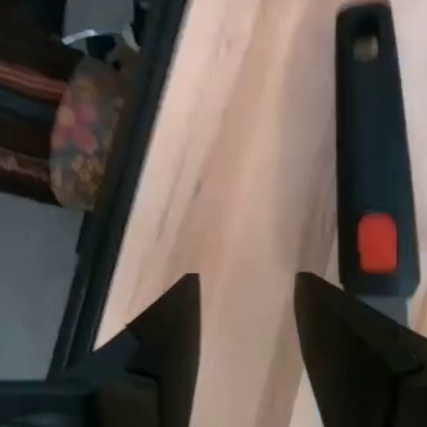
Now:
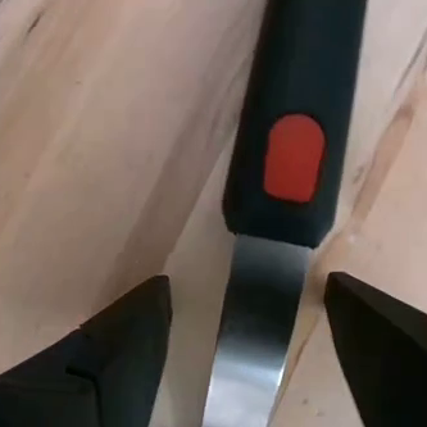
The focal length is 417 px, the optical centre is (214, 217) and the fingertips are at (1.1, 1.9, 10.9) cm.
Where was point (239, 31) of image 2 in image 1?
[322, 159]
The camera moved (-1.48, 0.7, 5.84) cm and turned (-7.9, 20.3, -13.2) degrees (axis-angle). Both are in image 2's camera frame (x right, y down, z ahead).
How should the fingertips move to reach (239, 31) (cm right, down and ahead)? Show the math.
Match in image 1: (322, 159)
Lens distortion: small
Corrected for the turn = (322, 159) rotated by (7.9, -20.3, 13.2) degrees = (191, 111)
Parallax in y = 111 − 31 = 80 px
Pixels from centre = 111 − 217 = -106 px
Depth = (focal length × move down − pixels from centre × move ahead) / parallax = (417 × 0.7 − (-106) × 5.84) / 80 = (291.9 − (-619.04)) / 80 = 910.94 / 80 = 11.4 cm
Right of the camera = (x − centre x) × depth / focal length = (239 − 214) × 11.4 / 417 = 0.7 cm
Down from the camera = (y − centre y) × depth / focal length = (31 − 217) × 11.4 / 417 = -5.1 cm
From the fingertips = (right, down, depth) − fingertips = (0.7, -5.1, 11.4) − (1.1, 1.9, 10.9) = (-0.4, -7.0, 0.5) cm
Would closing now pinch that exact spot? no
